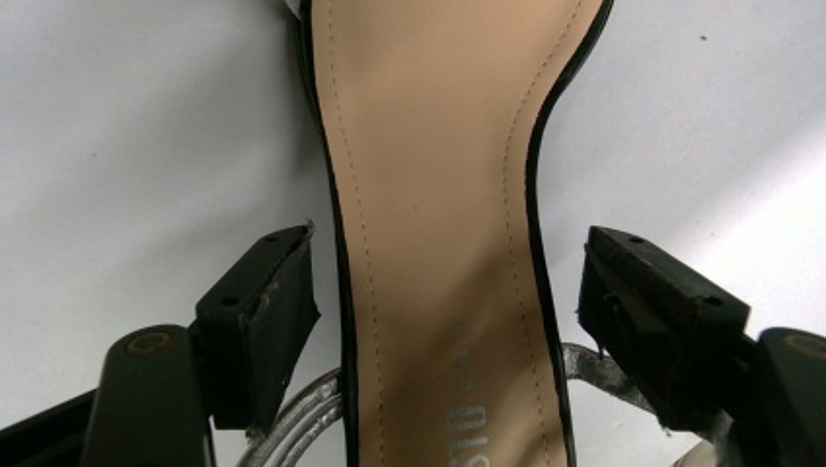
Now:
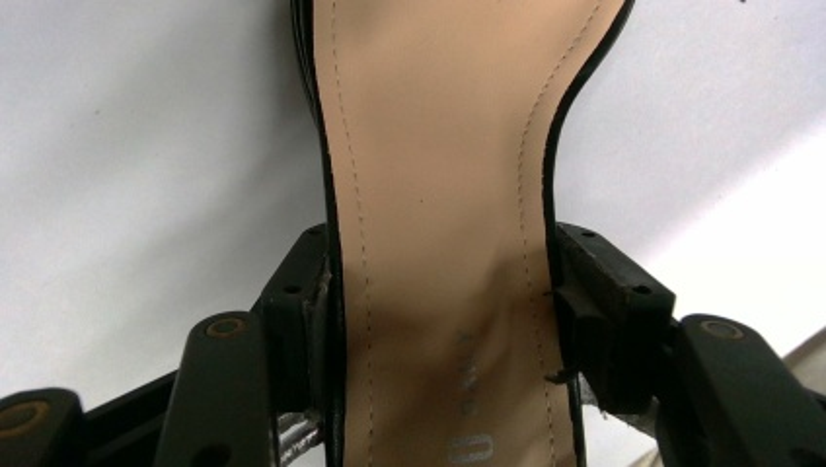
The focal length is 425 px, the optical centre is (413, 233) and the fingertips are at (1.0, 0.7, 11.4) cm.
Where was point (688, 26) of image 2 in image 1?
[654, 62]
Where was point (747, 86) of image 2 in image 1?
[715, 117]
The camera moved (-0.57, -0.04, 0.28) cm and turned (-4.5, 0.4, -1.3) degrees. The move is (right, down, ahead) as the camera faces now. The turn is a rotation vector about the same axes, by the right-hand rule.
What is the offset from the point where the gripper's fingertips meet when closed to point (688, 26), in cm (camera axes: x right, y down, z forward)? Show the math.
In image 1: (654, 62)
Lens distortion: small
Without the rotation = (654, 62) rotated by (4.5, -0.4, 1.3) degrees = (663, 28)
Shift in x = 663 - 688 = -25 px
Pixels from centre = 663 - 413 = 250 px
Depth = (focal length * move right - pixels from centre * move ahead) / shift = (425 * (-0.57) - 250 * 0.28) / (-25) = (-242.25 - 70) / (-25) = -312.25 / (-25) = 12.5 cm
Right of the camera ~ 8.2 cm
Down from the camera ~ -6.2 cm
Offset = (right, down, depth) - fingertips = (8.2, -6.2, 12.5) - (1.0, 0.7, 11.4) = (7.2, -6.9, 1.1) cm
If I closed now, would that point be between the fingertips? no
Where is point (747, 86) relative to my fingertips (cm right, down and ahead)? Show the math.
In image 1: (715, 117)
Lens distortion: small
Without the rotation = (715, 117) rotated by (4.5, -0.4, 1.3) degrees = (721, 88)
Shift in x = 721 - 747 = -26 px
Pixels from centre = 721 - 413 = 308 px
Depth = (focal length * move right - pixels from centre * move ahead) / shift = (425 * (-0.57) - 308 * 0.28) / (-26) = (-242.25 - 86.24) / (-26) = -328.49 / (-26) = 12.6 cm
Right of the camera = (x - centre x) * depth / focal length = (747 - 413) * 12.6 / 425 = 9.9 cm
Down from the camera = (y - centre y) * depth / focal length = (86 - 233) * 12.6 / 425 = -4.4 cm
Offset = (right, down, depth) - fingertips = (9.9, -4.4, 12.6) - (1.0, 0.7, 11.4) = (8.9, -5.1, 1.2) cm
If I closed now, would that point be between the fingertips? no
